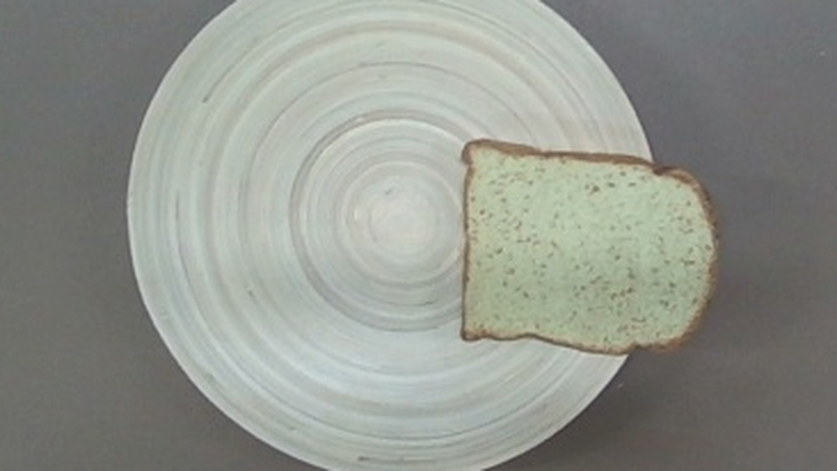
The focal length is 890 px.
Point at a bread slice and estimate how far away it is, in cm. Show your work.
Location: (591, 248)
Edge pixels: (466, 238), (716, 264)
Size in the image = sqrt((716 - 466)^2 + (264 - 238)^2) = 251 px
Real size ≈ 14.0 cm
Distance = focal length * real size / size in the image = 890 * 14.0 / 251 = 49.6 cm
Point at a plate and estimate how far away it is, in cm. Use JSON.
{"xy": [296, 168], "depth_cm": 51.5}
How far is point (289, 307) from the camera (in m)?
0.529
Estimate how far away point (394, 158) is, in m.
0.516
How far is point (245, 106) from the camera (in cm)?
49.8
